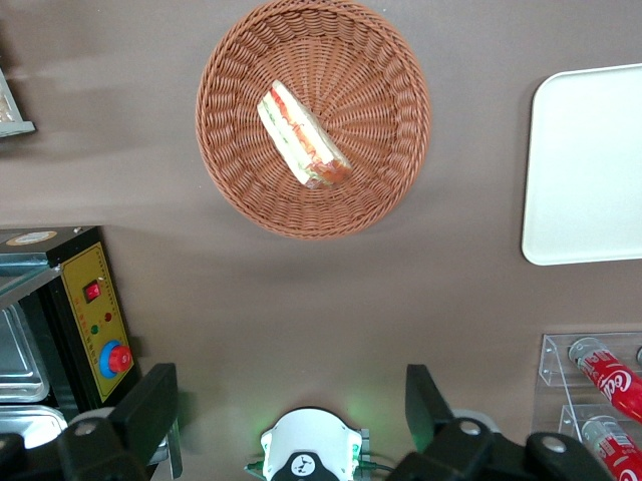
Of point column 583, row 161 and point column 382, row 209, point column 583, row 161 is lower.
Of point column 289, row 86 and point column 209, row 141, point column 289, row 86 is lower.
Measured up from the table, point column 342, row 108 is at 0.7in.
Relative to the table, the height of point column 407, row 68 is 2.3in.
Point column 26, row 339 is 5.5in above the table.
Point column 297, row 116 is 3.1in above the table.
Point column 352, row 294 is 0.0in above the table.
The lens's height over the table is 22.0in.
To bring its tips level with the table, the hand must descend 16.7in.
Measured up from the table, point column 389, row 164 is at 0.9in.
